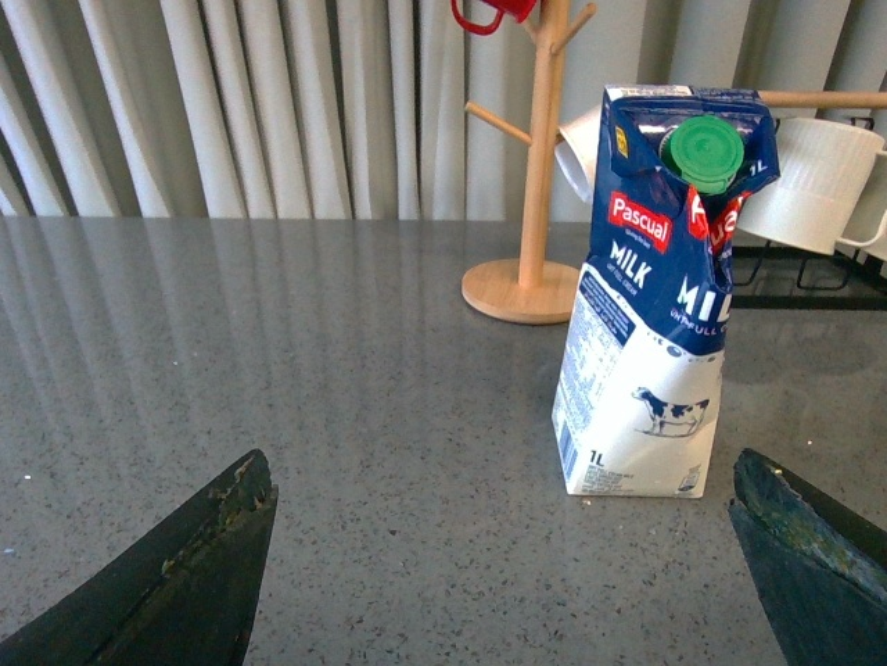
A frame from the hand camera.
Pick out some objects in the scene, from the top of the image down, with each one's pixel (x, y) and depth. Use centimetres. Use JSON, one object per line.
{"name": "white curtain", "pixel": [214, 108], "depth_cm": 66.0}
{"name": "white mug", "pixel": [577, 156], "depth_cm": 43.4}
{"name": "white mug", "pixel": [826, 167], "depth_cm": 43.5}
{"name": "wooden mug tree", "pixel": [531, 287], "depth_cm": 51.6}
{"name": "blue milk carton", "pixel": [636, 404], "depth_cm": 25.6}

